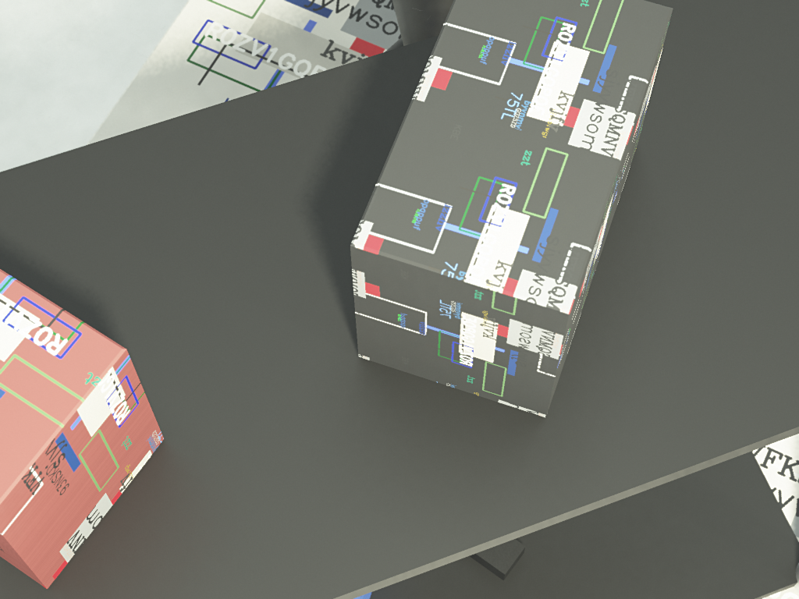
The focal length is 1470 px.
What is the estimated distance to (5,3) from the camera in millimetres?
2030

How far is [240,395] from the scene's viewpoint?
0.494m

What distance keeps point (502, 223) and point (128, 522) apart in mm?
157

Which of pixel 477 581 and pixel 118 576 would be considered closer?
pixel 118 576

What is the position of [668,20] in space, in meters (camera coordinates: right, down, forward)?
(0.085, -0.088, 0.463)

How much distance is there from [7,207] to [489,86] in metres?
0.187

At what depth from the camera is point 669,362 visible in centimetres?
49.8

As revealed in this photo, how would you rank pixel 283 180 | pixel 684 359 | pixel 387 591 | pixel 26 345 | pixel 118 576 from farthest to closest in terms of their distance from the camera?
1. pixel 387 591
2. pixel 283 180
3. pixel 684 359
4. pixel 118 576
5. pixel 26 345

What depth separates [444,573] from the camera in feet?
2.493

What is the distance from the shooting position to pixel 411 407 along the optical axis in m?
0.492

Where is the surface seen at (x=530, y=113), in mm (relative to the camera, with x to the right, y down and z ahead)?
(40, -57, 447)

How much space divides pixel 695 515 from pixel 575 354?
304mm

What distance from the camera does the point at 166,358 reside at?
50.0 centimetres

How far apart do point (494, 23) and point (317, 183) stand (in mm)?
101

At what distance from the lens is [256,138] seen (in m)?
0.539

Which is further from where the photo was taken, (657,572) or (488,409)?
(657,572)

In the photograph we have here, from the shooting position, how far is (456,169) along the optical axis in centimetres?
43.8

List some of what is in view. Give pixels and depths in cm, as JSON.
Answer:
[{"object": "box", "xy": [504, 192], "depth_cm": 43.5}]
